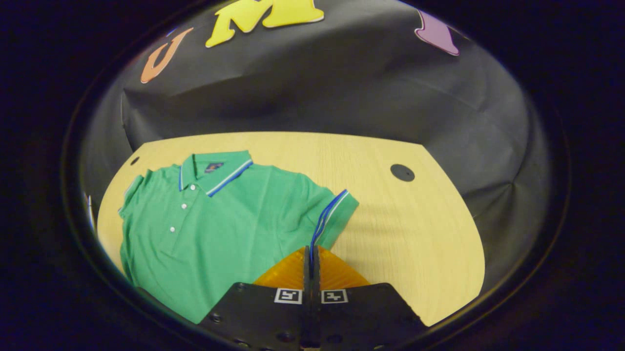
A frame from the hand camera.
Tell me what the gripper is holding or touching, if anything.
The gripper appears to be pinching the striped edge of a green shirt's sleeve.
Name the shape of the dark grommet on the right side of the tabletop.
Round, like a disc
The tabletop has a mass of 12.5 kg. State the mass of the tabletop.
12.5 kg
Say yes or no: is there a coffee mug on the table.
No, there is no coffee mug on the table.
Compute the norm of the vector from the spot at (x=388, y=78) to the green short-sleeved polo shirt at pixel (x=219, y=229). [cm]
45.5
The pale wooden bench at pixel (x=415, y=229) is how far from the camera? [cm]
17.8
